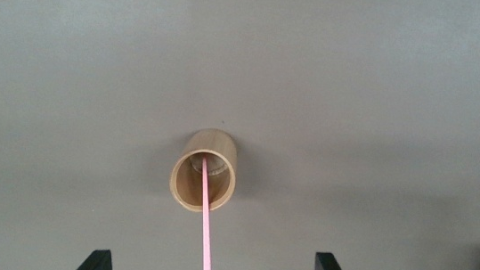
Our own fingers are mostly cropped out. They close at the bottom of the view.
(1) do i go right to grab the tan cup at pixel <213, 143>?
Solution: no
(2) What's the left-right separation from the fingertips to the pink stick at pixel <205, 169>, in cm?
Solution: left by 3.3 centimeters
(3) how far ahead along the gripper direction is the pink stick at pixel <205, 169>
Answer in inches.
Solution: roughly 12.0 inches
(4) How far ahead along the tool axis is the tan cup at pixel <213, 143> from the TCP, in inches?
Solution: roughly 11.4 inches
